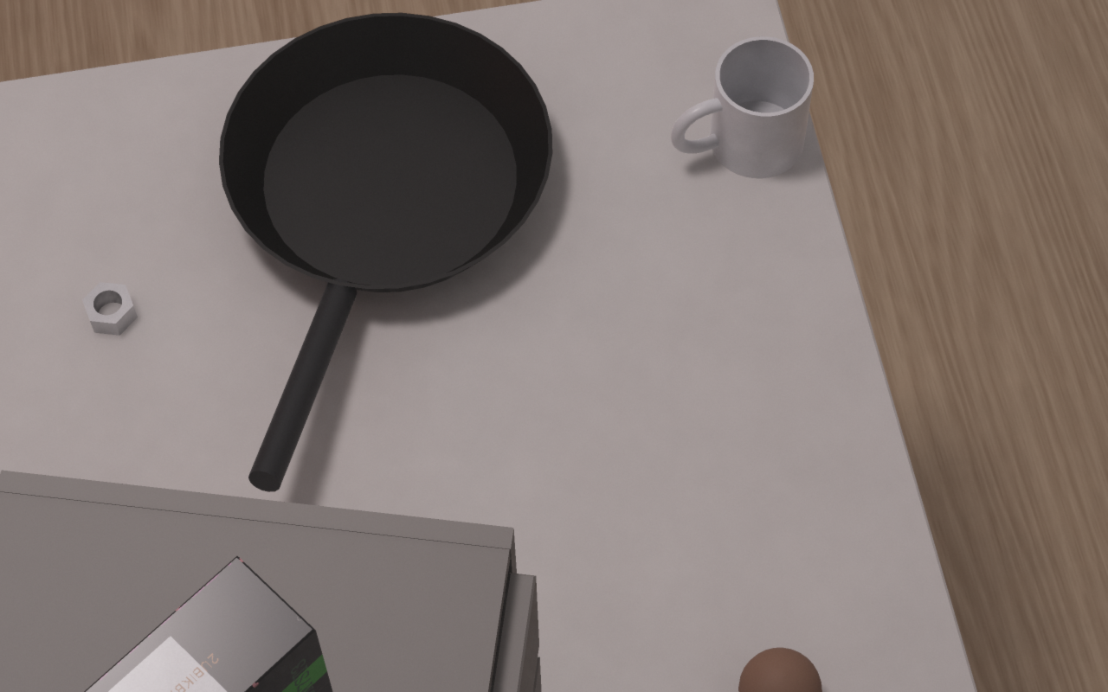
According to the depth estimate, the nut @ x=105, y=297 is 1.59m from the camera.
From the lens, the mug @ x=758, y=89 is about 1.66m away.
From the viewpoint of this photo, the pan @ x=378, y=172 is 1.65m away.
